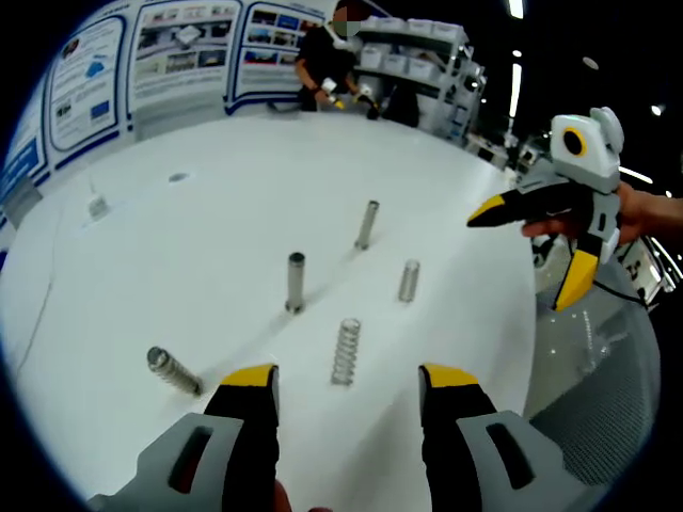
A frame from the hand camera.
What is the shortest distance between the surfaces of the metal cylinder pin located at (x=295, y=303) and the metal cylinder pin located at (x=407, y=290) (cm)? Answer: about 9.1 cm
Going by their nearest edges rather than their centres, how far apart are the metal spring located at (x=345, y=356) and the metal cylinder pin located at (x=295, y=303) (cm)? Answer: about 3.4 cm
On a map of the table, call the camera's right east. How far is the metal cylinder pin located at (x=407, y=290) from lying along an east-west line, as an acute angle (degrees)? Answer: about 70°
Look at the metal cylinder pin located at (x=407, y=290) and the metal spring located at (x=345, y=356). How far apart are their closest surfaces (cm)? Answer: about 5.2 cm
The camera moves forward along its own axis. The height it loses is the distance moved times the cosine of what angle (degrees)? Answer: about 48°
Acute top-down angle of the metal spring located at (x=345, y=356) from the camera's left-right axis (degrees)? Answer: about 81°
